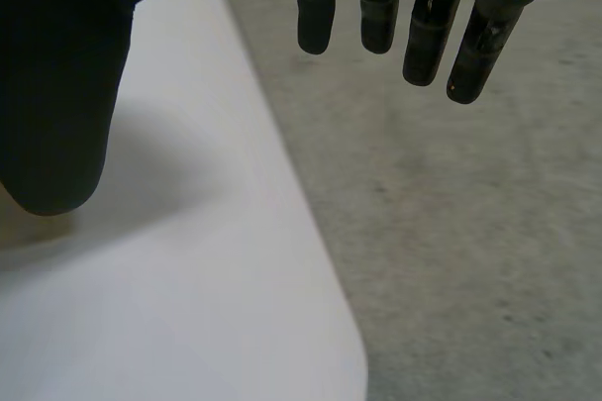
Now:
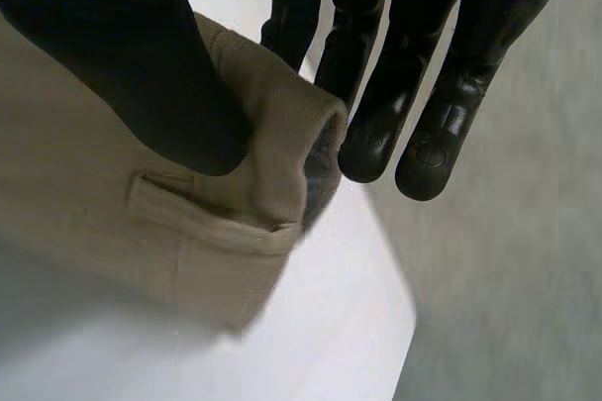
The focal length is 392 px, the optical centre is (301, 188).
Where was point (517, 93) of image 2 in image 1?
[476, 162]
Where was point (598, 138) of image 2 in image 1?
[552, 216]
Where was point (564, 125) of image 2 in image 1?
[520, 200]
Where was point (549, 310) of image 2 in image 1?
[492, 389]
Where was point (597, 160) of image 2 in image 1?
[549, 239]
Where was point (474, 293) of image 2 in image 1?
[417, 370]
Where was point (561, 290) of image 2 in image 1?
[506, 369]
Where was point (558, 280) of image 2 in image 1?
[504, 359]
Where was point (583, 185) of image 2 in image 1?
[534, 263]
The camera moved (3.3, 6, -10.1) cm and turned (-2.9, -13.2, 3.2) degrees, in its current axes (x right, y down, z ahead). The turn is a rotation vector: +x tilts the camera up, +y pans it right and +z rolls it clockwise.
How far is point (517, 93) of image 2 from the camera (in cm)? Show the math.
Same point in image 1: (476, 162)
Lens distortion: small
With the camera's turn undone = (476, 162) rotated by (2.9, 13.2, -3.2) degrees = (598, 123)
Disparity in x = 598 - 517 = 81 px
Pixels from centre = 598 - 301 = 297 px
Depth = (focal length * move right - pixels from centre * move ahead) / disparity = (392 * 3.3 - 297 * (-10.1)) / 81 = (1293.6 - (-2999.7)) / 81 = 4293.3 / 81 = 53.0 cm
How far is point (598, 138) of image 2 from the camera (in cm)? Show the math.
Same point in image 1: (552, 216)
Lens distortion: small
With the camera's turn undone = (552, 216) rotated by (2.9, 13.2, -3.2) degrees = (705, 180)
Disparity in x = 705 - 598 = 107 px
Pixels from centre = 705 - 301 = 404 px
Depth = (focal length * move right - pixels from centre * move ahead) / disparity = (392 * 3.3 - 404 * (-10.1)) / 107 = (1293.6 - (-4080.4)) / 107 = 5374 / 107 = 50.2 cm
